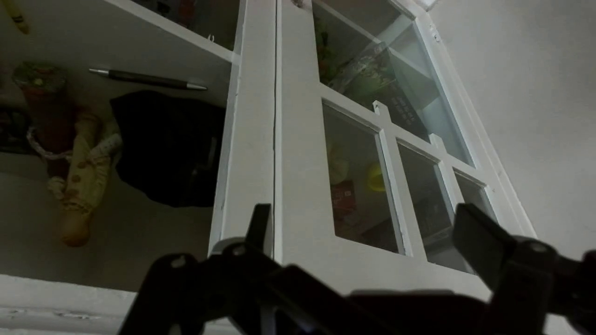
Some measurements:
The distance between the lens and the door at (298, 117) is 0.357 m.
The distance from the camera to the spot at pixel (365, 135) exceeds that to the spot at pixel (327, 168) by 0.131 m.
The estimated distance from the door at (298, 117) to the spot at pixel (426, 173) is 0.257 m.
